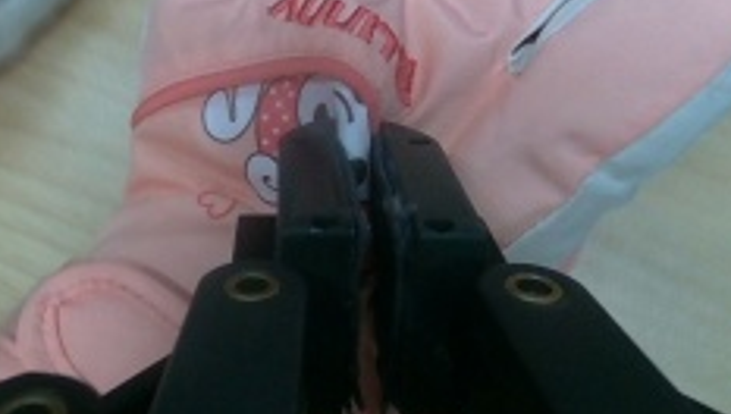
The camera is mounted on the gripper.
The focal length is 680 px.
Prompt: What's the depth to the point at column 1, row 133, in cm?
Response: approx. 16.7 cm

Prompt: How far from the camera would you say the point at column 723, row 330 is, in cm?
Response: approx. 18.4 cm

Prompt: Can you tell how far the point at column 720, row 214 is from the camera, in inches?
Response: approx. 7.7 in

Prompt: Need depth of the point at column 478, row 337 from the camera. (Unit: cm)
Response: approx. 7.4 cm

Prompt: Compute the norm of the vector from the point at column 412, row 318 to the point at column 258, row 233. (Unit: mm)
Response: approx. 23 mm

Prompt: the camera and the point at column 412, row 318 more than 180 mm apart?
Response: nope

